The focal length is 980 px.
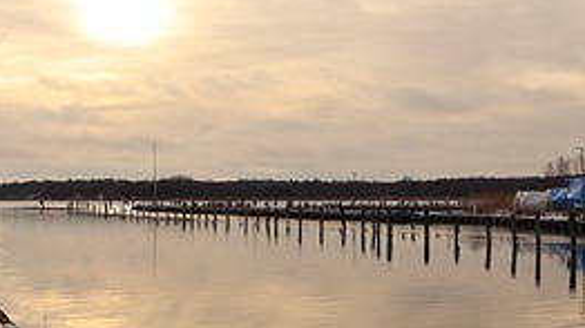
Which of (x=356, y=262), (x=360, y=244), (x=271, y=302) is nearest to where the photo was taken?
(x=271, y=302)

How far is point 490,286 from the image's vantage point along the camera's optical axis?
3420cm

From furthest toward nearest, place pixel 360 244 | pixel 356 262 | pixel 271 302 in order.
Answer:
1. pixel 360 244
2. pixel 356 262
3. pixel 271 302

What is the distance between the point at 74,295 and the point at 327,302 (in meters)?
8.34

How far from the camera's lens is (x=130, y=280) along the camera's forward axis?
37990mm

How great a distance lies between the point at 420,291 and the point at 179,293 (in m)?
8.02

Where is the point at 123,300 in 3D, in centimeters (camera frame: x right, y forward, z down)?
(-510, 3037, 414)

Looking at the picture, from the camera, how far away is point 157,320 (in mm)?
25147

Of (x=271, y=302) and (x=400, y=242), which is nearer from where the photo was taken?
(x=271, y=302)

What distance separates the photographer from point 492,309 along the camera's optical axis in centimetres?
2722

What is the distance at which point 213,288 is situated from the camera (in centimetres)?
3432

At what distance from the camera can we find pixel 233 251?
58.4 metres

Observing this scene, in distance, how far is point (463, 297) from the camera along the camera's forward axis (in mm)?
30462

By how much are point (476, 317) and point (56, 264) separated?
27.1 meters

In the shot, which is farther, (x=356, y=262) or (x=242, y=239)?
(x=242, y=239)

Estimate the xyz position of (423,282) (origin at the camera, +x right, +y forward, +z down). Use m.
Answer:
(4.89, 36.43, 4.41)

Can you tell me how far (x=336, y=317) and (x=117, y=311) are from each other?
6135mm

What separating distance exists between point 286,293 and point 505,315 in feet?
29.9

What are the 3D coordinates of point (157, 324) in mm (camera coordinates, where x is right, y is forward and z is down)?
(-3260, 24230, 3911)

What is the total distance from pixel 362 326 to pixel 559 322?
497cm

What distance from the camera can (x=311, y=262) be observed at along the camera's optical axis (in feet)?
159

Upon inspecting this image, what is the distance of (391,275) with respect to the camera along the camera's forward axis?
3953 centimetres
